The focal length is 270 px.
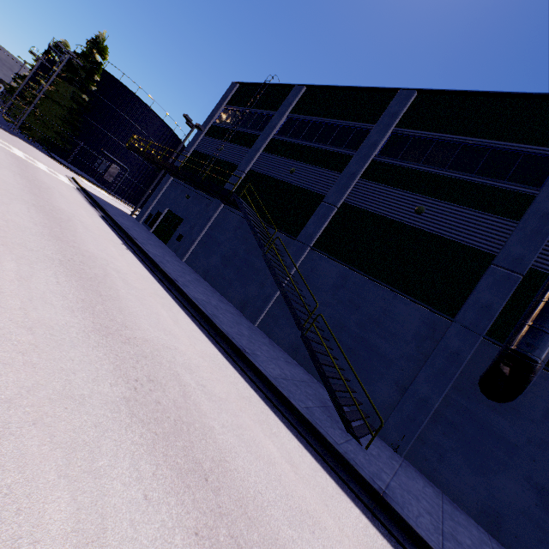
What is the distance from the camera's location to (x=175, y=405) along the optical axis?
467 cm

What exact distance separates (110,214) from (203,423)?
55.7ft

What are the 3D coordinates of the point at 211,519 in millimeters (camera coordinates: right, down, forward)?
(-733, 2846, 3189)

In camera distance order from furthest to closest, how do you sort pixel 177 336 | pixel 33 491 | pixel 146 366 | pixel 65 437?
pixel 177 336
pixel 146 366
pixel 65 437
pixel 33 491

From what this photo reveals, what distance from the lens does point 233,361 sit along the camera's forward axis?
8.30 meters

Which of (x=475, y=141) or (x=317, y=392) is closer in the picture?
(x=317, y=392)

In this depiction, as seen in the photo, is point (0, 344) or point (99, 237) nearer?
point (0, 344)

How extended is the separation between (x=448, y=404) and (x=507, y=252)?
18.9 feet

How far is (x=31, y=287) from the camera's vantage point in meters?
5.14

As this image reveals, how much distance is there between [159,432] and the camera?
3.89 meters

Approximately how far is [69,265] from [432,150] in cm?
1525

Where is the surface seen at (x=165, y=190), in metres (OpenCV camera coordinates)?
(-9.49, -7.26, 23.83)

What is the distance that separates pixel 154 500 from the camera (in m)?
2.97

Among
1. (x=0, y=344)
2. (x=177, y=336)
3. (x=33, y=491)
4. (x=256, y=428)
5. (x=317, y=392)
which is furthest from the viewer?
(x=317, y=392)

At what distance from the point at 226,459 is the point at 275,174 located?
16.3m

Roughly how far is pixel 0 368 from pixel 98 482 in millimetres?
1822

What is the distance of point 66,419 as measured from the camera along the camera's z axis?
318cm

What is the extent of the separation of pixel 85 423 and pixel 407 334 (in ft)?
34.3

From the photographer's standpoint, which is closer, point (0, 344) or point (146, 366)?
point (0, 344)

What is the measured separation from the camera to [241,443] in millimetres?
4875

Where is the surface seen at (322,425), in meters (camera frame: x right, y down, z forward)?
(1.27, 4.03, 7.34)

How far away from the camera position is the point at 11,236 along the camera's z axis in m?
6.56

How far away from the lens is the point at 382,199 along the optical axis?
43.6 ft
